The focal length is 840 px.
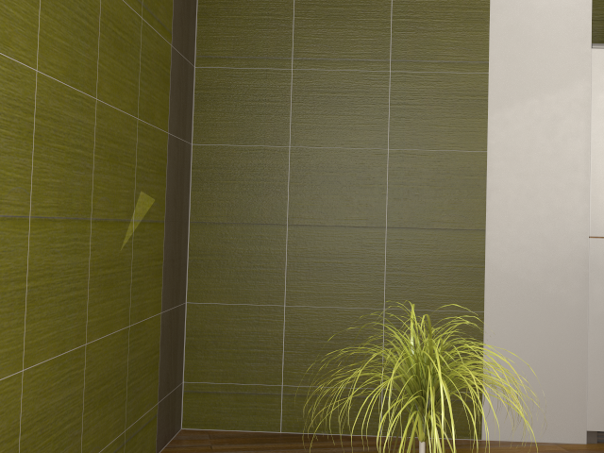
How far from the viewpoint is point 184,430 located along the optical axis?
4440 mm

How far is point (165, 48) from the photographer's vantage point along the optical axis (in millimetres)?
3824

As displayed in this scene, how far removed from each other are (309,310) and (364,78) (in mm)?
1260

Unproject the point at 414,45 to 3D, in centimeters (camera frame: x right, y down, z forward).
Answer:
(60, -96, 438)

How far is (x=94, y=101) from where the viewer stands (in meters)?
2.88

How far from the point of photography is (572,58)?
4314 mm

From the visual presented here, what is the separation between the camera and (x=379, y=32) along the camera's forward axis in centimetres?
439

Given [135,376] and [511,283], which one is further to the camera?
[511,283]

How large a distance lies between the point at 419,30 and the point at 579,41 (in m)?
0.85

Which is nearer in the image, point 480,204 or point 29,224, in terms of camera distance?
point 29,224

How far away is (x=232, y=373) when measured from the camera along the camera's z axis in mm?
4447

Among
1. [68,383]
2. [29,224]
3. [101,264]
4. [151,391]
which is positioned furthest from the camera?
[151,391]

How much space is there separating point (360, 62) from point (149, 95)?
4.25 ft

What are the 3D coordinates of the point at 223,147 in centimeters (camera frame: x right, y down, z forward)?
(-42, -42, 445)

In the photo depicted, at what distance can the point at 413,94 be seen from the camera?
437 centimetres

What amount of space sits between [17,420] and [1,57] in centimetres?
98

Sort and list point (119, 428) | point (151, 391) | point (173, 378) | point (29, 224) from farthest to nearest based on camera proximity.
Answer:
1. point (173, 378)
2. point (151, 391)
3. point (119, 428)
4. point (29, 224)

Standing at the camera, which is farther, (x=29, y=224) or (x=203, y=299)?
(x=203, y=299)

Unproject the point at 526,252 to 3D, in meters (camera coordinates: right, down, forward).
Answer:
(1.17, 0.14, 4.33)

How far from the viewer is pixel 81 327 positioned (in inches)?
112

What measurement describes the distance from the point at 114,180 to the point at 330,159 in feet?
5.04

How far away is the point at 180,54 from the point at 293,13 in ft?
2.25

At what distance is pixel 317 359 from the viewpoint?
174 inches
